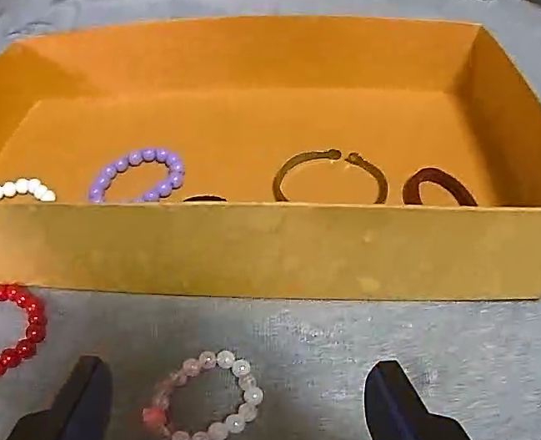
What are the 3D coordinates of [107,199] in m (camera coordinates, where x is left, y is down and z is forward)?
(0.096, -0.012, 0.292)

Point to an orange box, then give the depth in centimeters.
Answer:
[234, 249], 21.8 centimeters

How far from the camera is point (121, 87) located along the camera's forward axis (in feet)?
1.267

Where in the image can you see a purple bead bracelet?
[140, 174]

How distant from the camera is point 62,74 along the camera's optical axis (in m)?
0.380

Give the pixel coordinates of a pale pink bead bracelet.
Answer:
[205,401]

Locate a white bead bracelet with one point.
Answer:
[13,192]

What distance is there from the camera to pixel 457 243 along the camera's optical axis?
0.206m

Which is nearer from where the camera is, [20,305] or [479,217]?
[479,217]

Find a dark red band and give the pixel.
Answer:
(438, 188)

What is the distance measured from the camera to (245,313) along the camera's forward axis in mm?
237

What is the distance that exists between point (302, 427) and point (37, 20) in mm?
524

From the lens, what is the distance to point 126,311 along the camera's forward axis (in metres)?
0.240

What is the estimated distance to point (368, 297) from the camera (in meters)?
0.236

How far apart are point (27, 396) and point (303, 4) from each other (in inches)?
18.97

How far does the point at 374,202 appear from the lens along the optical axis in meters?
0.281

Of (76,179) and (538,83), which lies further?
(538,83)

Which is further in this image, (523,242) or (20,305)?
(20,305)

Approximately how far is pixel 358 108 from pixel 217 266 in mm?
186

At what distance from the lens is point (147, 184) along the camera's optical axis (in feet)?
0.981

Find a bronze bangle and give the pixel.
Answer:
(330, 174)

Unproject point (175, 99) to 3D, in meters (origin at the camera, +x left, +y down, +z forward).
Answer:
(0.072, -0.092, 0.380)

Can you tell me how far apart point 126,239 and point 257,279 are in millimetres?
62
